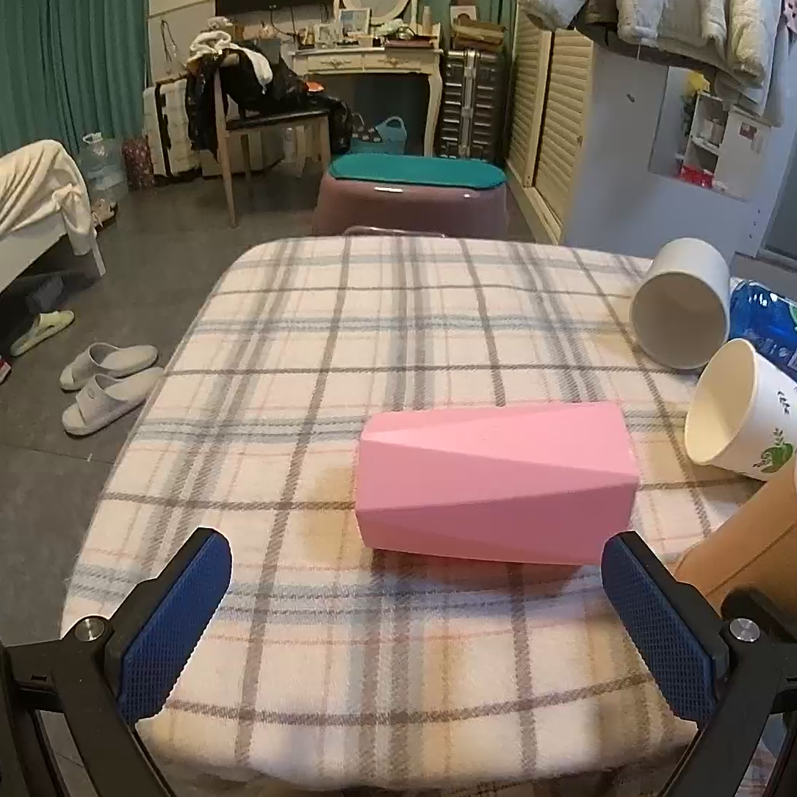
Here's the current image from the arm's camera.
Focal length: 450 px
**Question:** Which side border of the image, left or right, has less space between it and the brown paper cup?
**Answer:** right

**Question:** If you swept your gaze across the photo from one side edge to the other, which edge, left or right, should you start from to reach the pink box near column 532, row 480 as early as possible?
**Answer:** right

